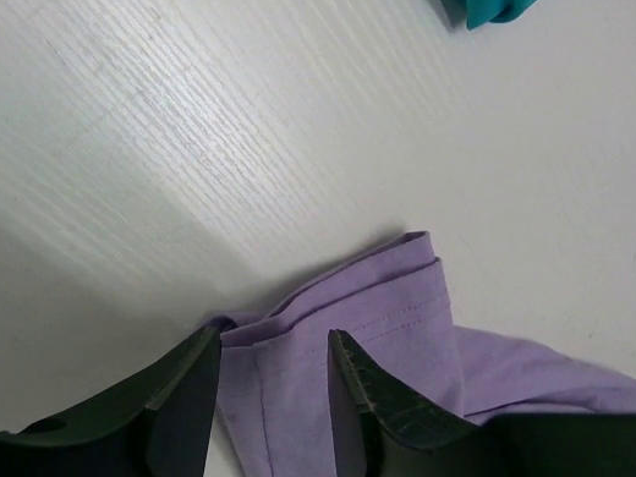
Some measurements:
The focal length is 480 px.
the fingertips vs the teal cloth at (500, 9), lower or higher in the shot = Lower.
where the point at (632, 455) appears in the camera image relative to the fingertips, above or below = Below.
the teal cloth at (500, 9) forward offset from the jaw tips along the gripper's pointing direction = 12cm.
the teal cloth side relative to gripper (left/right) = Right.
